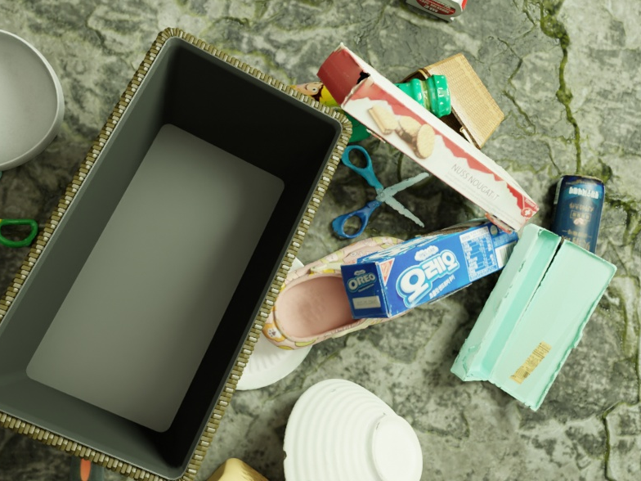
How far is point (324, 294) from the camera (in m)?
0.74
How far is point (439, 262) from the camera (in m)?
0.75
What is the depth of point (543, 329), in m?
0.78
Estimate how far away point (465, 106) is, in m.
0.81
